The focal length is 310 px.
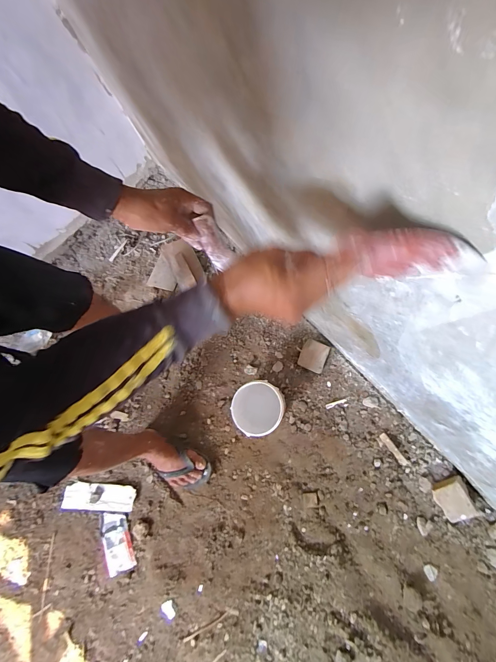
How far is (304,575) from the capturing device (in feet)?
3.094

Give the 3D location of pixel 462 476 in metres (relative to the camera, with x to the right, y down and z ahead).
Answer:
(0.637, 0.419, 0.875)

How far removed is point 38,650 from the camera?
1.029 m

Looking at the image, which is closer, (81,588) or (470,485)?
(470,485)

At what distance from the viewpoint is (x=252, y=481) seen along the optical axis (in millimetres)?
1023

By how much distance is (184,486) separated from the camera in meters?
1.018

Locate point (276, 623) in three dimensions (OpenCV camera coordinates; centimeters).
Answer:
(9.0, 81.9, 92.5)

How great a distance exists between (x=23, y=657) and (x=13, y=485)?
0.470 meters

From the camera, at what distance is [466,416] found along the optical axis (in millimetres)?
524

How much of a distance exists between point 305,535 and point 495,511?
0.548 meters

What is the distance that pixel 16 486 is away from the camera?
44.87 inches

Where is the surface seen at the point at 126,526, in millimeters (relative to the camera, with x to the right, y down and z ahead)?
(-373, 607, 1055)

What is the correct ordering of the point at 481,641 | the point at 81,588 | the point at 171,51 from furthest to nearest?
the point at 81,588
the point at 481,641
the point at 171,51

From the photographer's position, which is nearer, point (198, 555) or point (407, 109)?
point (407, 109)

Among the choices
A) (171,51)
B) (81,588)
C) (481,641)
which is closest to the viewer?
(171,51)

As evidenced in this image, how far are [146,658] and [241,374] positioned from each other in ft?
2.742

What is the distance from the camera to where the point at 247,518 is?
1.000 m

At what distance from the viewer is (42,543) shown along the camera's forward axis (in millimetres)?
1084

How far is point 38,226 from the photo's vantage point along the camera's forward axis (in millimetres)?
1078

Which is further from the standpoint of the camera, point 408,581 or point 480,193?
point 408,581

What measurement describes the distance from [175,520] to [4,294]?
0.828m

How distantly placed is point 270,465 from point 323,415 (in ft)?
0.771

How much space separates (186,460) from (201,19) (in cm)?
101.6
